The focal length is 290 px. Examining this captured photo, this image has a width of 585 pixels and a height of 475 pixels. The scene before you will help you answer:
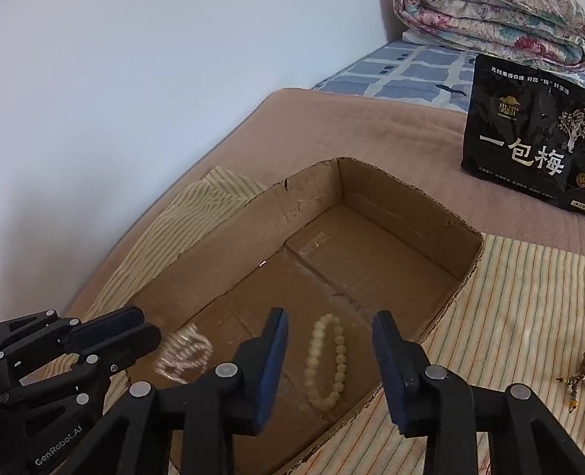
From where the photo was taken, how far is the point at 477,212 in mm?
268

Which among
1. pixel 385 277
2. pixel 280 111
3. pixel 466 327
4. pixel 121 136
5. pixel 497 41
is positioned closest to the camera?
pixel 466 327

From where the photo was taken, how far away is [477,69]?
9.21 inches

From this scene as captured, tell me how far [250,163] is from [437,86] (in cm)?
43.9

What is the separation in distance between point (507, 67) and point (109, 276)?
54.1cm

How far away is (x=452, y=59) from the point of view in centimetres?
64.2

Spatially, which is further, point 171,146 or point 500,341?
point 171,146

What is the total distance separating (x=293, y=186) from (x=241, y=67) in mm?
345

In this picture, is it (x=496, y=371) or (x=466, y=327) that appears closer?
(x=496, y=371)

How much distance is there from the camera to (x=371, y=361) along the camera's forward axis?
198mm

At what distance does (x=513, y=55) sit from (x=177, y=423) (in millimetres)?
1144

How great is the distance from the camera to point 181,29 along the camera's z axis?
0.342 m

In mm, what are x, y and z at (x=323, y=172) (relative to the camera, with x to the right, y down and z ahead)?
(29, -63, 275)

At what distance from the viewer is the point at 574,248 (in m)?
0.202

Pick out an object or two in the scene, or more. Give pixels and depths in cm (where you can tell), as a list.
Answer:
- cardboard box (419,214): 22.6 cm
- striped cloth (514,289): 20.0 cm
- pale bead bracelet (329,365)

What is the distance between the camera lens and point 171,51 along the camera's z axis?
348mm

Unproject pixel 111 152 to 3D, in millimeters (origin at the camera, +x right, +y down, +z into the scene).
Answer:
(-258, -117, 342)

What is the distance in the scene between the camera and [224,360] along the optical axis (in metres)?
0.221
